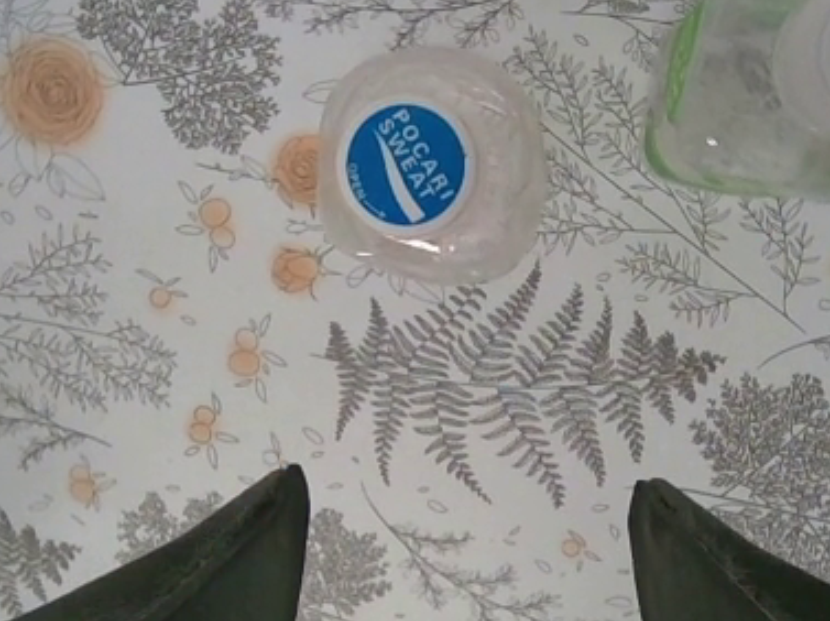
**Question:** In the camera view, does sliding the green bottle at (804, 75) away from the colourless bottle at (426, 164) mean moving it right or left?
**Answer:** right

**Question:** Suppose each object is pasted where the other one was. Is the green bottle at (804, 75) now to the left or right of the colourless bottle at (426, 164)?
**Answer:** left

